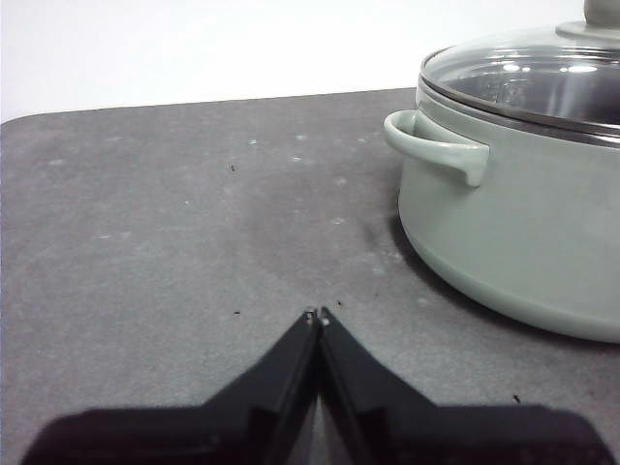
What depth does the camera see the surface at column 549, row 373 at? 25.9 cm
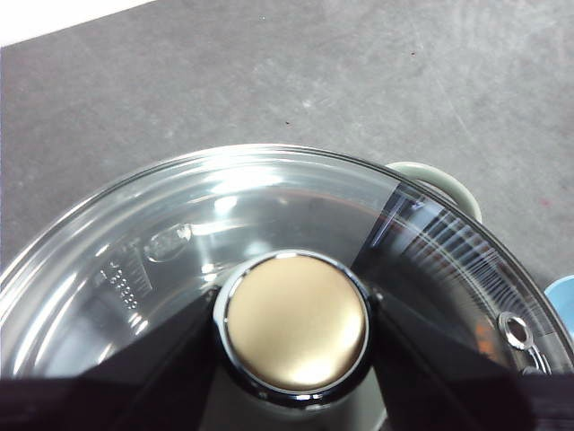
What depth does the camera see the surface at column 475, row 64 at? 53.2 cm
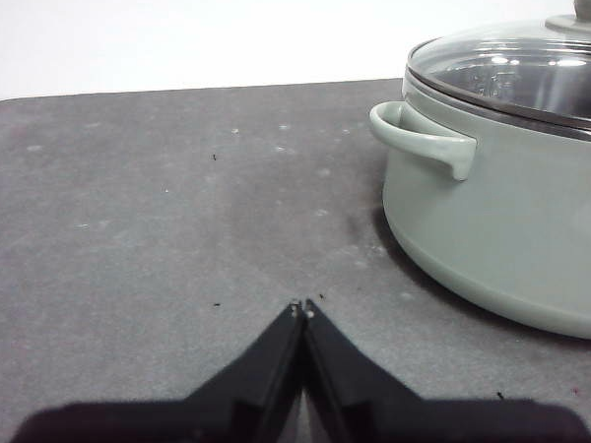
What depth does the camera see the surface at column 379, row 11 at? 73.9 cm
